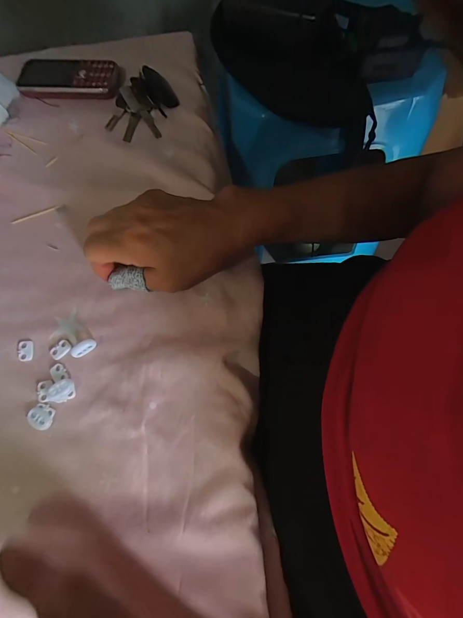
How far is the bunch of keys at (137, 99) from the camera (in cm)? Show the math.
Opposite edges: (160, 74), (123, 141)
Actual size parallel to the image plane ≈ 9.0 cm
Size in the image = sqrt((160 - 123)^2 + (141 - 74)^2) = 77 px
Focal length ≈ 310 px
Depth = focal length * actual size / size in the image = 310 * 9.0 / 77 = 36.2 cm
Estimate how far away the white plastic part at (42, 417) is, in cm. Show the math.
Opposite edges: (26, 416), (54, 415)
Actual size parallel to the image plane ≈ 2.4 cm
Size in the image = sqrt((54 - 26)^2 + (416 - 415)^2) = 28 px
Depth = focal length * actual size / size in the image = 310 * 2.4 / 28 = 26.6 cm
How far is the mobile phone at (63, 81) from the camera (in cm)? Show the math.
Opposite edges: (17, 78), (124, 79)
Actual size parallel to the image plane ≈ 13.2 cm
Size in the image = sqrt((124 - 17)^2 + (79 - 78)^2) = 107 px
Depth = focal length * actual size / size in the image = 310 * 13.2 / 107 = 38.2 cm
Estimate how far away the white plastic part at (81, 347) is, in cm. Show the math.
Opposite edges: (70, 355), (95, 341)
Actual size parallel to the image plane ≈ 2.5 cm
Size in the image = sqrt((95 - 70)^2 + (355 - 341)^2) = 29 px
Depth = focal length * actual size / size in the image = 310 * 2.5 / 29 = 26.7 cm
